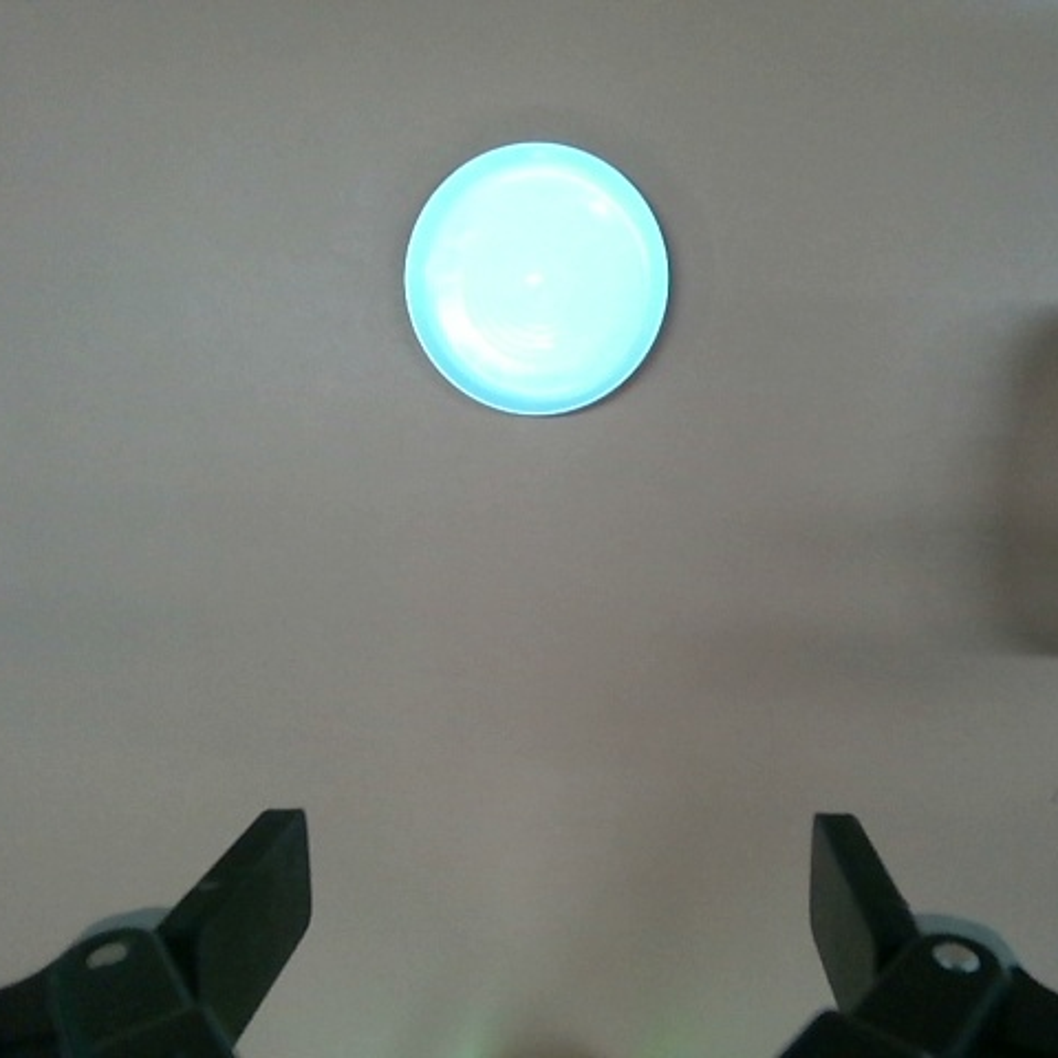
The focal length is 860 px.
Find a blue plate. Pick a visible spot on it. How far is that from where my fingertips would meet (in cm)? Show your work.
Where the fingertips would meet: at (559, 861), depth ≈ 16.4 cm
Blue plate: at (536, 278), depth ≈ 60.9 cm
Forward = object depth - fingertip depth = 60.9 - 16.4 = 44.5 cm
Right of the fingertips ≈ -4.4 cm
Down from the fingertips ≈ -24.7 cm
Distance = √(forward² + right² + down²) = √(44.5² + (-4.4)² + (-24.7)²) = 51.1 cm
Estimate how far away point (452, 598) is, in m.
0.65
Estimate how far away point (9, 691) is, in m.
0.67
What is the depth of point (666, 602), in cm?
64.5
